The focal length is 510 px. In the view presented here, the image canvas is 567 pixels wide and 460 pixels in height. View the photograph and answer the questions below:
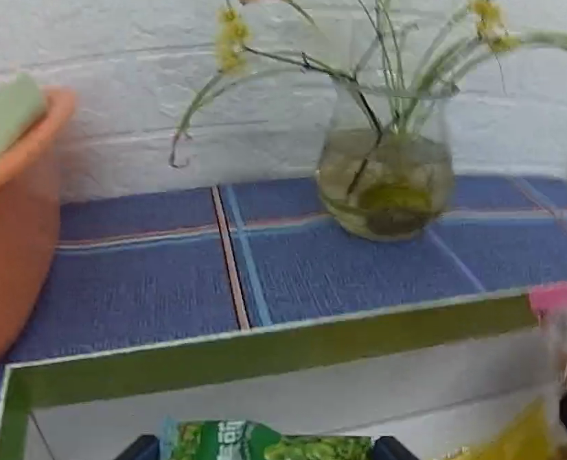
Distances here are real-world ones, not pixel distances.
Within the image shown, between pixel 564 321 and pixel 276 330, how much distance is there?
107 mm

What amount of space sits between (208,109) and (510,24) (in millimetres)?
309

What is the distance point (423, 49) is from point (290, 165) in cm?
17.1

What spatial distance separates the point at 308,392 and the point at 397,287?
0.157m

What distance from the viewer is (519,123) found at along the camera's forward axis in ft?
1.665

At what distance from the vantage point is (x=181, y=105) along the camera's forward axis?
439 millimetres

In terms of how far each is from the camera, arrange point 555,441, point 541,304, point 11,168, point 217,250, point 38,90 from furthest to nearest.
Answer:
point 217,250
point 38,90
point 11,168
point 541,304
point 555,441

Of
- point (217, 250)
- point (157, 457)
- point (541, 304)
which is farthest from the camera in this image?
point (217, 250)

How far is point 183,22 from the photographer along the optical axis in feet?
1.326

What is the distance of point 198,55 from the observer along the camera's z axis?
420mm

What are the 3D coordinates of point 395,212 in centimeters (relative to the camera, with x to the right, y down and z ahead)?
(8.4, -1.5, 38.2)

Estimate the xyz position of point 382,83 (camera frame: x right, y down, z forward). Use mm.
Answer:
(73, -111, 368)

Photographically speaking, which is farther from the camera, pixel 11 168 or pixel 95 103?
pixel 95 103

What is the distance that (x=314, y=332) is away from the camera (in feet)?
0.610

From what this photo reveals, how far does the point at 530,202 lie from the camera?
47.4 cm

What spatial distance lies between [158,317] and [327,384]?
14.1 cm

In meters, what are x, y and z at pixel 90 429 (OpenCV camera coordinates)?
(-0.076, 0.076, 0.179)

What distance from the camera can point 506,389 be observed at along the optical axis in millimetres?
230

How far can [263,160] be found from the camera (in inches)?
18.80

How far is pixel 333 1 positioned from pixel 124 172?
0.241 metres

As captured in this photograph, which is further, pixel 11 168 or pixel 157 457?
pixel 11 168

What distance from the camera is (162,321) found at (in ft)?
0.980

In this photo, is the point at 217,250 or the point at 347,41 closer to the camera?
the point at 217,250
